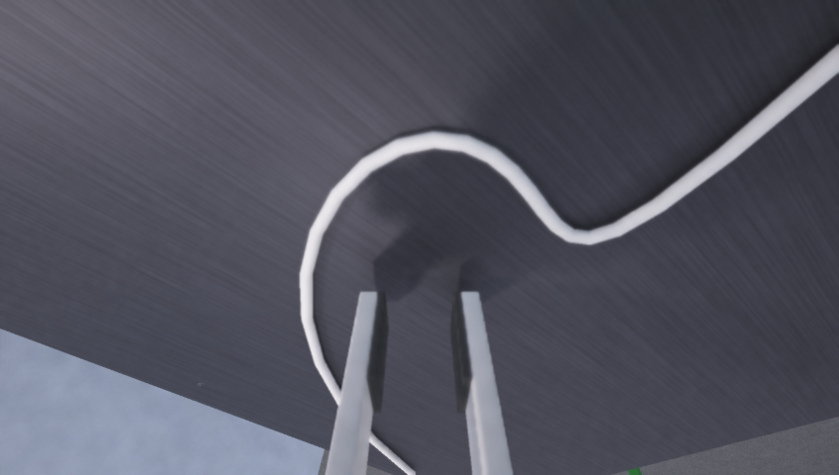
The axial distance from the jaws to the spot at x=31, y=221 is 2 centimeters.
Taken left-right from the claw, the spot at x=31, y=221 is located 13 centimeters to the left.
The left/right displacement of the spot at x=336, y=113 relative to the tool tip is 2 centimeters to the left.
